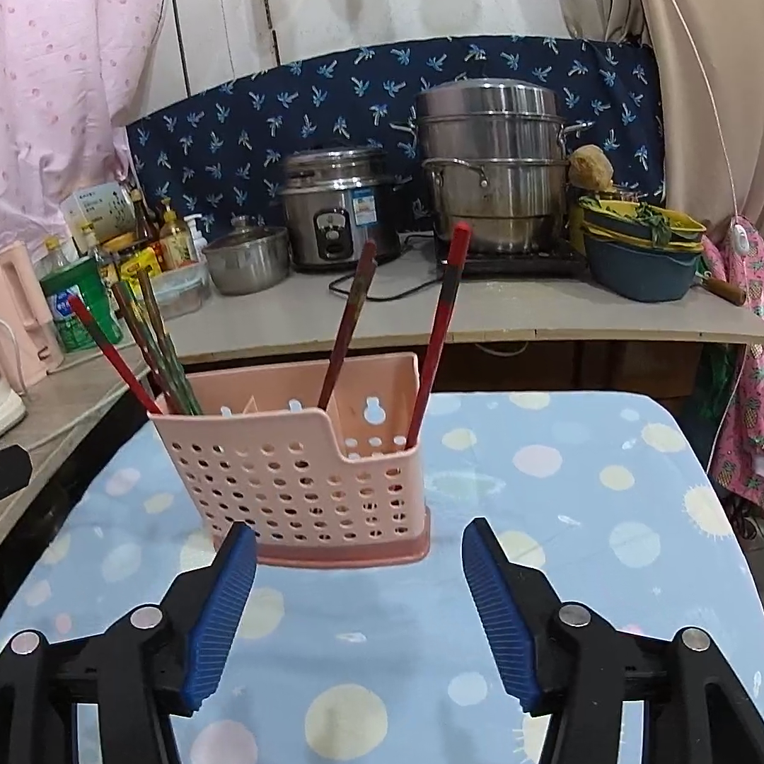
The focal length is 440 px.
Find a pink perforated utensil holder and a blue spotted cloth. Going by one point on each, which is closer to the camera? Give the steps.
Pink perforated utensil holder: at (327, 488), depth ≈ 28.7 cm
Blue spotted cloth: at (358, 733), depth ≈ 21.8 cm
Compare the depths: 21.8 < 28.7
Answer: blue spotted cloth
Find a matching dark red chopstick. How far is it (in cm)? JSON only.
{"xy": [460, 239], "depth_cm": 18.2}
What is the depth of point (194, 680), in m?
0.062
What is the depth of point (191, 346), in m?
0.668
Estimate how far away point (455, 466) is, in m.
0.407
